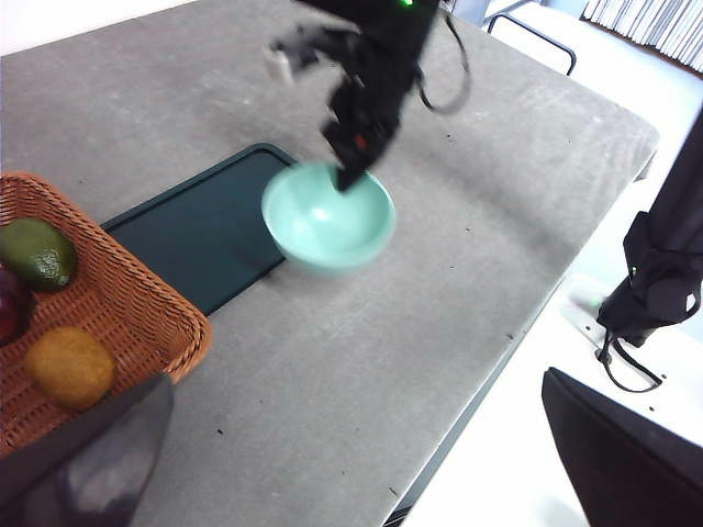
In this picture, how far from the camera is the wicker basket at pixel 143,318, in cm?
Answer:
~46.0 cm
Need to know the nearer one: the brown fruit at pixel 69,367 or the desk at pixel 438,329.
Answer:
the brown fruit
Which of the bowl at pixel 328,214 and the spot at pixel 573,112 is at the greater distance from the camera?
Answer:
the spot at pixel 573,112
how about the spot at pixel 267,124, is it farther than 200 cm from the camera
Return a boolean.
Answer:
false
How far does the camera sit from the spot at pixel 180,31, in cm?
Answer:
~83.0 cm
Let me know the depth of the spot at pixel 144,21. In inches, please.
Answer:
~32.6 in
